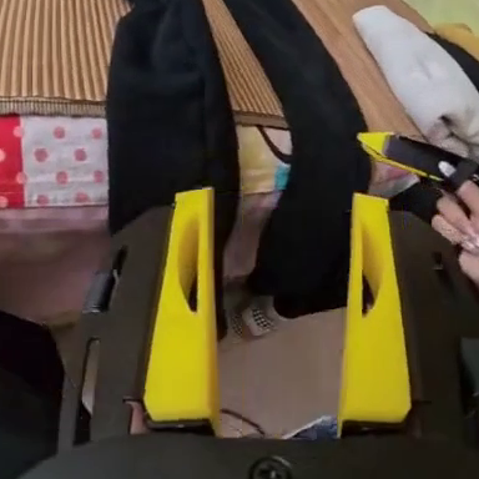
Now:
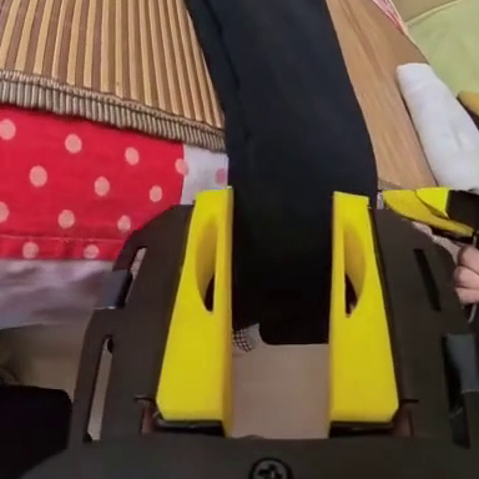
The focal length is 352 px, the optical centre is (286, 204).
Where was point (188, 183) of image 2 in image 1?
[30, 148]
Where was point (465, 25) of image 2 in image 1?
out of view
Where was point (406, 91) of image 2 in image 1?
[365, 36]
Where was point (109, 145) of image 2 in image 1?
out of view
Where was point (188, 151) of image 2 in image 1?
[27, 124]
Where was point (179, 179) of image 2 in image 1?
[20, 146]
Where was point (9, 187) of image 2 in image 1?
out of view
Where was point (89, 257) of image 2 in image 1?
out of view
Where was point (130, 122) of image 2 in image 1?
out of view
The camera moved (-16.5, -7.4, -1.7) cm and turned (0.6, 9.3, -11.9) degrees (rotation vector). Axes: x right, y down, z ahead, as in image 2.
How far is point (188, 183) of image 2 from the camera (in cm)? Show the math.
Match in image 1: (30, 148)
Lens distortion: too large to triangulate
Depth ≈ 21.9 cm
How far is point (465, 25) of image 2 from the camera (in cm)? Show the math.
Match in image 1: out of view, so can't triangulate
Depth ≈ 231.0 cm
